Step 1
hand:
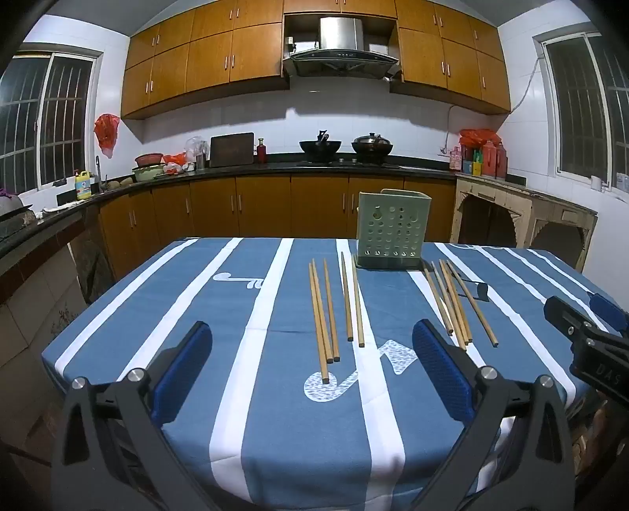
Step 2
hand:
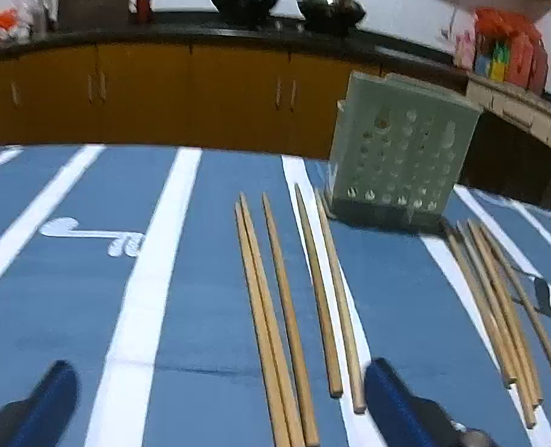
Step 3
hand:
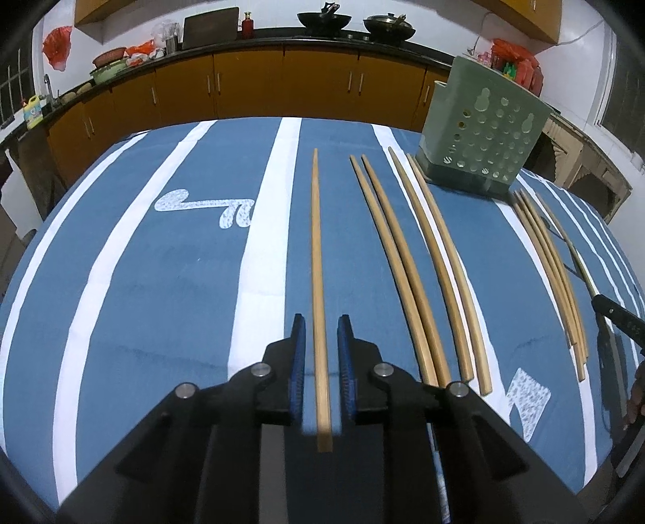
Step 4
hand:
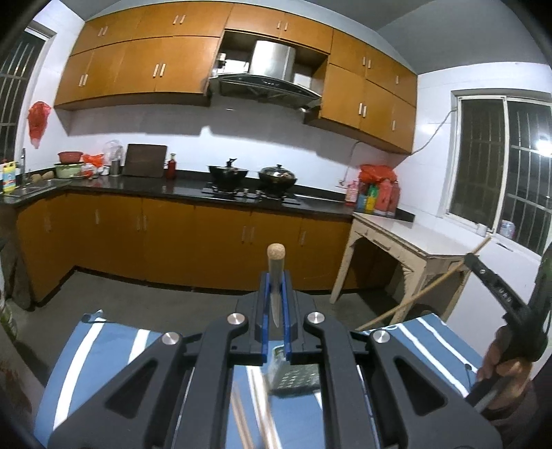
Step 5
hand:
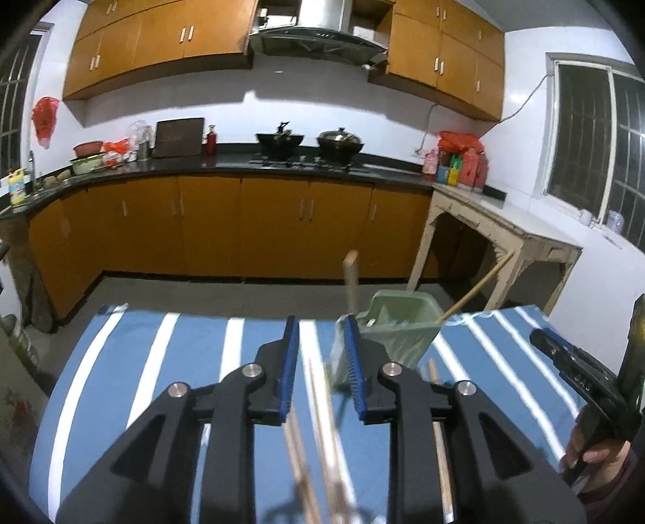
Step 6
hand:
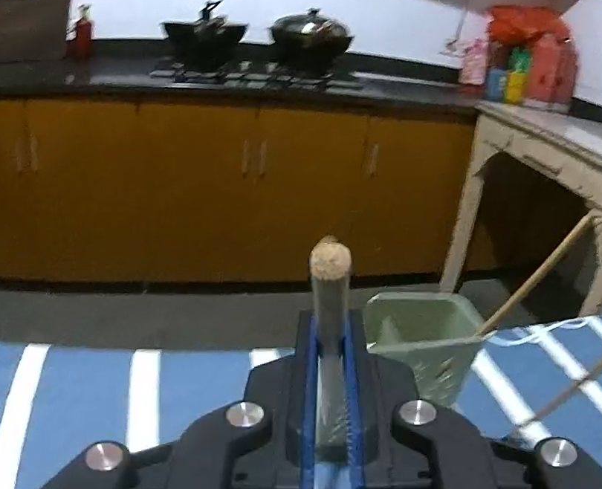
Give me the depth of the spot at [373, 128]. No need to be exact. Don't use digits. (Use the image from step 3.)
Three hundred twenty-two millimetres
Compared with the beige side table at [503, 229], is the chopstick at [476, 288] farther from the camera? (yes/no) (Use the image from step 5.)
No
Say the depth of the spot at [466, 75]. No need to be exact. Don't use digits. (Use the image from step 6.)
One thousand nine hundred eighty-four millimetres
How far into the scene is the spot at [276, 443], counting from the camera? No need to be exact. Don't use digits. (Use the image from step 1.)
One hundred fifty-three millimetres
